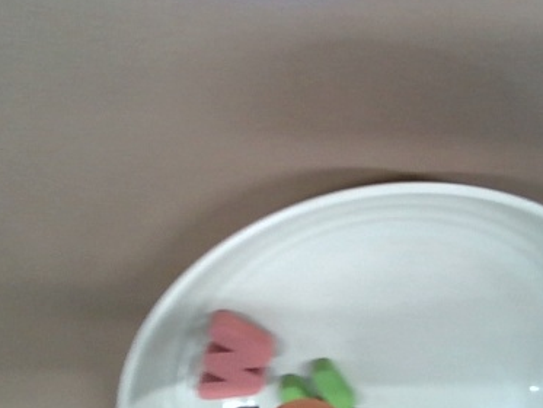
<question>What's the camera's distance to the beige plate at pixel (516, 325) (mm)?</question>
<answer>199</answer>
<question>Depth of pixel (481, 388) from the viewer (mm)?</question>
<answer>211</answer>
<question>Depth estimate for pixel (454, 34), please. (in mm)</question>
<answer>170</answer>
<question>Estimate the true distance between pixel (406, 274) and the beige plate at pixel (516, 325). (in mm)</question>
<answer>49</answer>
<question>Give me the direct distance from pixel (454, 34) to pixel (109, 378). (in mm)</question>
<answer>176</answer>
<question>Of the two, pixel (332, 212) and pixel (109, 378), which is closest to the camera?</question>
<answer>pixel (332, 212)</answer>
